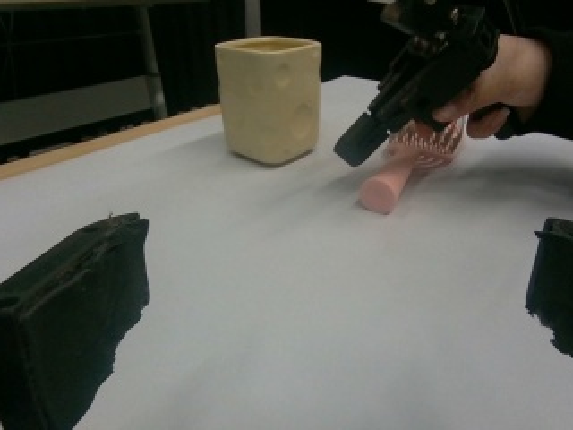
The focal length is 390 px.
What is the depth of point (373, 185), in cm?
30.9
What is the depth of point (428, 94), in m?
0.27
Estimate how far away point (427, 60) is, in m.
0.28
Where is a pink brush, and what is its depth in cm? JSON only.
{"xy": [418, 153], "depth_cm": 36.9}
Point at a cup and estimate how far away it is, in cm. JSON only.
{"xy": [267, 67], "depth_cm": 33.7}
